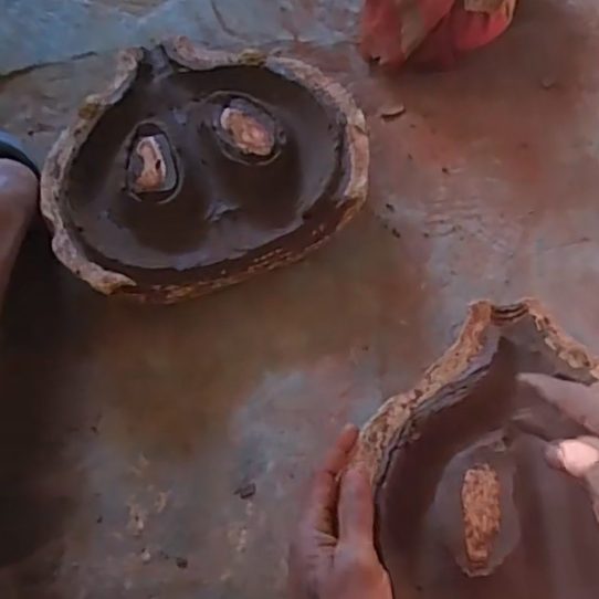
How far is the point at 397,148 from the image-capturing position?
61.4 cm

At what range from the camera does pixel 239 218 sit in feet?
1.782

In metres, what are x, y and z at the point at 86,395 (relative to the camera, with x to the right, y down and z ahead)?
(-0.171, 0.077, 0.507)

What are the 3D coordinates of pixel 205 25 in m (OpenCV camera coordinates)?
(-0.101, -0.294, 0.678)

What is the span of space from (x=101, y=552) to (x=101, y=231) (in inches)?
9.72

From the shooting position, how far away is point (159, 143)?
560 mm

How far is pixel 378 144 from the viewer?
615 millimetres

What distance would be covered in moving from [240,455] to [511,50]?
49.5 centimetres

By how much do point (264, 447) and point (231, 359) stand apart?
0.078 metres

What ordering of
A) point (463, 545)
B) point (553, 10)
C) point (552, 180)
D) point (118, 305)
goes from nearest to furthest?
point (463, 545) < point (118, 305) < point (552, 180) < point (553, 10)

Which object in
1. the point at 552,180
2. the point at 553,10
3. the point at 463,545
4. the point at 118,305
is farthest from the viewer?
the point at 553,10

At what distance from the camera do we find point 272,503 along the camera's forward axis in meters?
0.483

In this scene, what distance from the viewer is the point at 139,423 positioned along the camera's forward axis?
1.658 feet

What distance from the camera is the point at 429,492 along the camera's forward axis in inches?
17.26

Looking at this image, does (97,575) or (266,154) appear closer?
(97,575)

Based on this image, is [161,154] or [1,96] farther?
[1,96]

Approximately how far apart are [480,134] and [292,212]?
0.219 meters

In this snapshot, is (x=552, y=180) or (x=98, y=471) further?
(x=552, y=180)

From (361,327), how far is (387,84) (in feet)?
0.885

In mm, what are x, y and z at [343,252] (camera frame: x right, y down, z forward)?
(39, -42, 568)

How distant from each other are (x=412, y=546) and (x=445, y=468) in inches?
2.29

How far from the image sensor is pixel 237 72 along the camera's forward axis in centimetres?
59.7

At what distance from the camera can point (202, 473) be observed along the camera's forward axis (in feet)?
1.614
